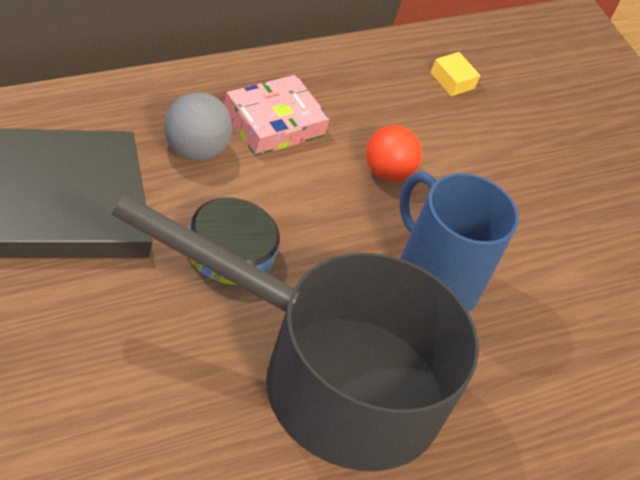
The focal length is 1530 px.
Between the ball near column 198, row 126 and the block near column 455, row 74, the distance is 34 cm.
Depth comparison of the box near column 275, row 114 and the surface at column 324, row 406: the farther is the box near column 275, row 114.
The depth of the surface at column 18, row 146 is 143 cm.
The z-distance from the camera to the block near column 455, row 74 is 166 cm.
